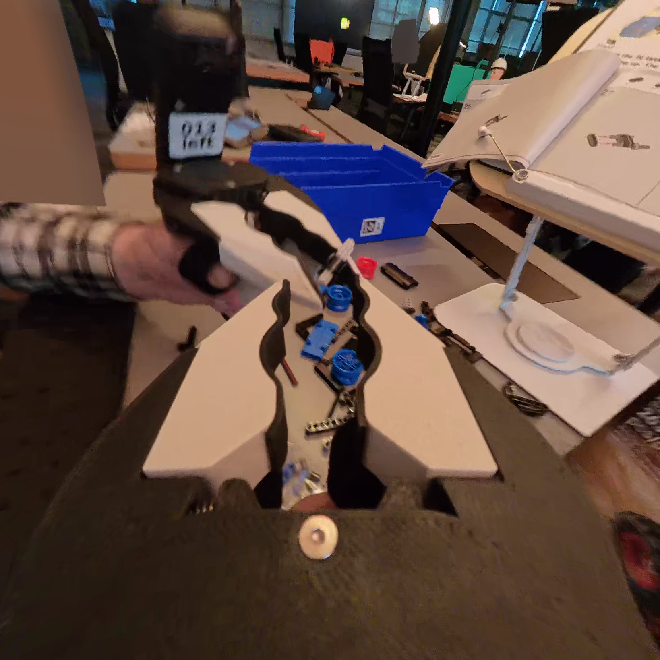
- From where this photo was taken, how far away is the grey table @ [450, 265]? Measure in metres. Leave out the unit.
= 0.527
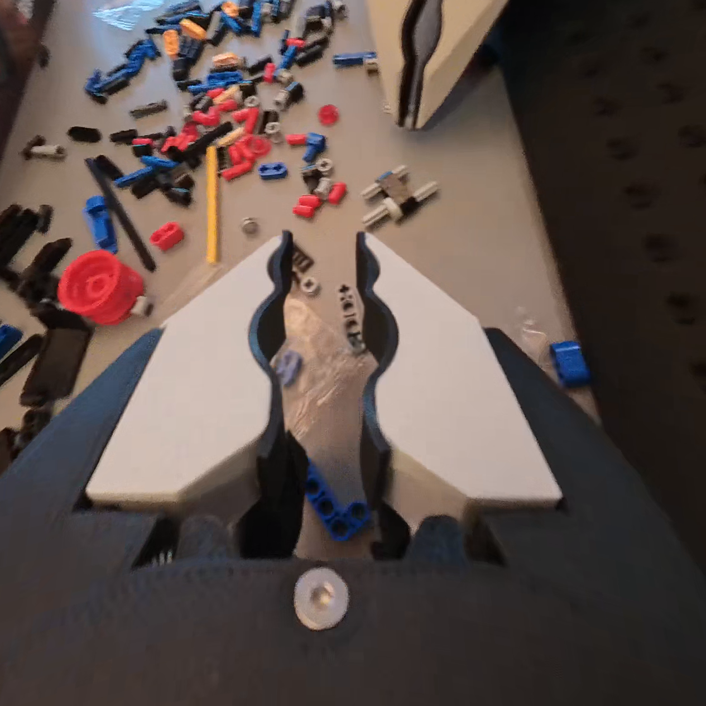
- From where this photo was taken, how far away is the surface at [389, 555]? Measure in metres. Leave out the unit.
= 0.165
